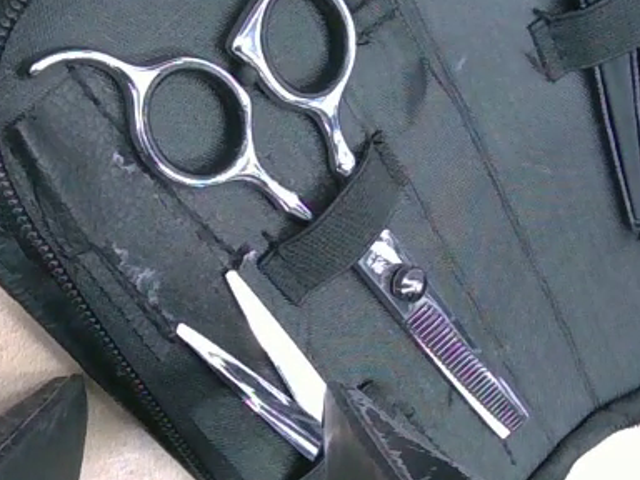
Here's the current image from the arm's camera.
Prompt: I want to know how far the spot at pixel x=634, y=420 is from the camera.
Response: 23.5 centimetres.

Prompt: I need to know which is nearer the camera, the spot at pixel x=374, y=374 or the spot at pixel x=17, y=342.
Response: The spot at pixel x=17, y=342.

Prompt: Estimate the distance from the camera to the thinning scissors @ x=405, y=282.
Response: 17.9 centimetres.

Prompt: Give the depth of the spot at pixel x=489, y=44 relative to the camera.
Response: 18.0 centimetres.

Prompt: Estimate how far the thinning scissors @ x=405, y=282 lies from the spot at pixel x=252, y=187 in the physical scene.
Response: 4.7 centimetres.

